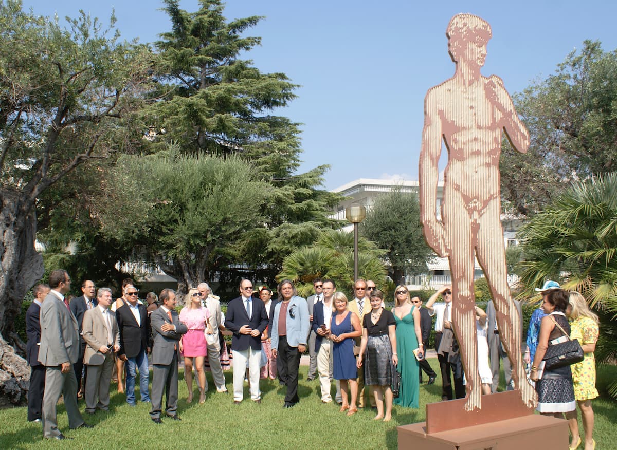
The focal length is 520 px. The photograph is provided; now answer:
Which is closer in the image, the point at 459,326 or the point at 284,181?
the point at 459,326

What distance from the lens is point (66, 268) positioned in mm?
24703

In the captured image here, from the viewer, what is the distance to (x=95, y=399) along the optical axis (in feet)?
25.8

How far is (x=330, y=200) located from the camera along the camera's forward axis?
27078 millimetres

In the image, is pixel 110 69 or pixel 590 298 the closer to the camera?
pixel 590 298

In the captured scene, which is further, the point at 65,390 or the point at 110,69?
the point at 110,69

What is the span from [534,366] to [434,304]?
3.11 metres

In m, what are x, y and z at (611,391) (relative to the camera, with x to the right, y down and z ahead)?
(4.37, 2.40, 7.49)

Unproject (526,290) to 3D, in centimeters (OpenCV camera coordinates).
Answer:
(382, 115, 909)

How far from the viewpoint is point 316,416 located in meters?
7.49

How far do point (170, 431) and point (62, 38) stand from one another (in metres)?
7.83

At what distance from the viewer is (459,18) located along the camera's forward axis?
17.3ft

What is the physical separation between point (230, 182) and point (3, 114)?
10.4 meters

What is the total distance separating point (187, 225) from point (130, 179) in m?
6.27

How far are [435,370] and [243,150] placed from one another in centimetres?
1681

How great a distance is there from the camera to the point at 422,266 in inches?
1161

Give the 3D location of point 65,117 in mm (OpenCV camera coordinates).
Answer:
(-5119, -2265, 10891)

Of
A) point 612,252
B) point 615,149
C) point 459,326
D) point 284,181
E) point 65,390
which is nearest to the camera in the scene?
point 459,326

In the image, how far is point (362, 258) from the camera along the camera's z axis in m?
14.7

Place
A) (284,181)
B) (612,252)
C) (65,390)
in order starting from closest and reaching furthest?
(65,390), (612,252), (284,181)

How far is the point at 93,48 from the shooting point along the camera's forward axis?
10.5m

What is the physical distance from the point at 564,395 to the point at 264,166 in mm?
19996

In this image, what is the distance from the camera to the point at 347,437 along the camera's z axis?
6434 mm
